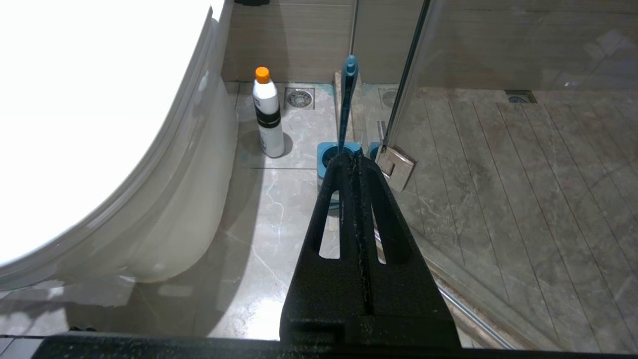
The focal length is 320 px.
**Question:** Do you know how wide the cleaner at (268, 115) is? Answer in centimetres. Round it.
**Answer:** around 6 centimeters

**Question:** Checking: how far is the cleaner at (268, 115) from my camera right now? Answer in centimetres. Round it.
**Answer:** around 80 centimeters

